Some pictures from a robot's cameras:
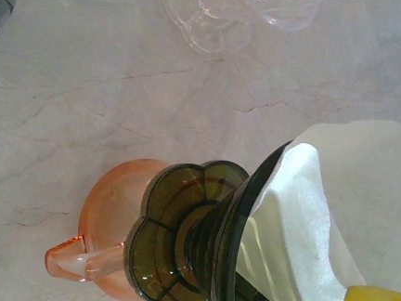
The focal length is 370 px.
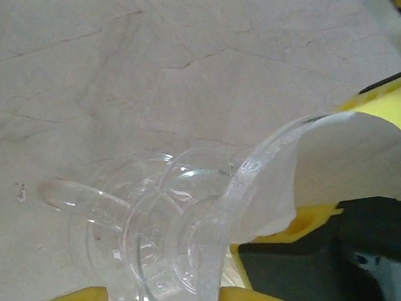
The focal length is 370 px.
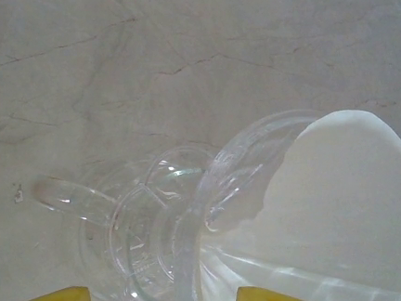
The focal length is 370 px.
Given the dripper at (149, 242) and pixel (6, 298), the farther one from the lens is the dripper at (149, 242).
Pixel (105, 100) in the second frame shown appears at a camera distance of 258mm.
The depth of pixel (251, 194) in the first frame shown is 120mm.
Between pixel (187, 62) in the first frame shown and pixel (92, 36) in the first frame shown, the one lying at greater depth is pixel (187, 62) in the first frame shown.
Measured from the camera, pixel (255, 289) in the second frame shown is 138mm away.
